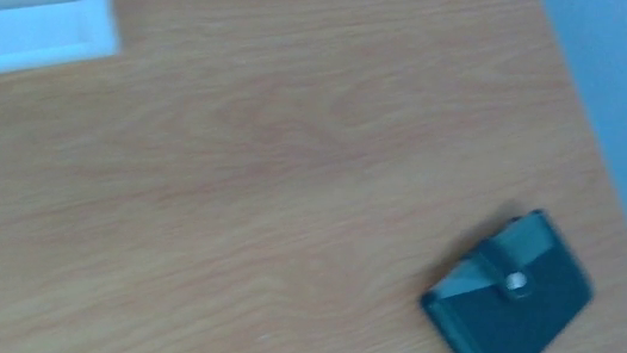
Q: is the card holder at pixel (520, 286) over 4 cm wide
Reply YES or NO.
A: YES
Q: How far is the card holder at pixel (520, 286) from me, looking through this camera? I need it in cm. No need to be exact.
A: 29
